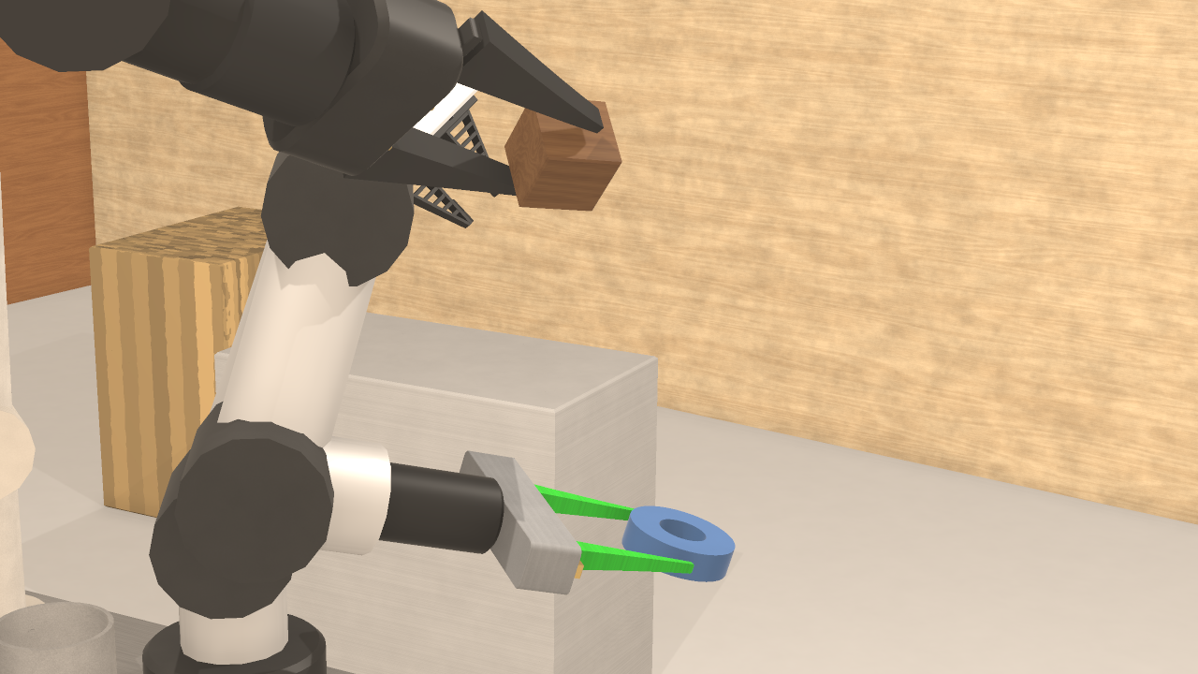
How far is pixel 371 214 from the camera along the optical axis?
115.0 centimetres

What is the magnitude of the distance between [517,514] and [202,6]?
0.441 metres

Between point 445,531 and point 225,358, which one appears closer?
point 445,531

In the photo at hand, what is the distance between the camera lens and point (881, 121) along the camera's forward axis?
412.4 centimetres

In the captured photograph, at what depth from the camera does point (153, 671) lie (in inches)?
48.31

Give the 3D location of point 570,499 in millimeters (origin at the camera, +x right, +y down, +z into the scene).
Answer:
(-19, 106, 1279)

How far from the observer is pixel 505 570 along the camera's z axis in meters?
1.185

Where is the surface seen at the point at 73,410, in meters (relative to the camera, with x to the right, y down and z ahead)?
(-1.219, 0.170, 4.544)

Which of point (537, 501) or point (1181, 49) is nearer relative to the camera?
point (537, 501)

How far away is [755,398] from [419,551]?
1.690 metres

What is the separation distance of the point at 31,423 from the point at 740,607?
1.843 meters

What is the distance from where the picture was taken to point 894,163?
4.126 meters

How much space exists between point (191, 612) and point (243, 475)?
0.533 feet

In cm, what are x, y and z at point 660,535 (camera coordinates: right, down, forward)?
(3.9, 12.7, 125.1)

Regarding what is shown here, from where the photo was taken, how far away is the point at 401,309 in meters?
5.048

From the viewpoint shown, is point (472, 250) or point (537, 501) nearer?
point (537, 501)

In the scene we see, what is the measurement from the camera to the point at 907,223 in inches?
162.89

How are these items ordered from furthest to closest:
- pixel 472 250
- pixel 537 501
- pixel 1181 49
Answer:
1. pixel 472 250
2. pixel 1181 49
3. pixel 537 501

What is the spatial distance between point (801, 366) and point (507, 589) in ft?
5.465

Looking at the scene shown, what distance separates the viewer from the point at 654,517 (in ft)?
4.204

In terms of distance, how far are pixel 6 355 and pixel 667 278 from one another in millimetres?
3327

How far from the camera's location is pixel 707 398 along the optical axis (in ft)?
14.885

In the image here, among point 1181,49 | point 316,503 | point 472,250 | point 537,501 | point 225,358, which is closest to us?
point 316,503
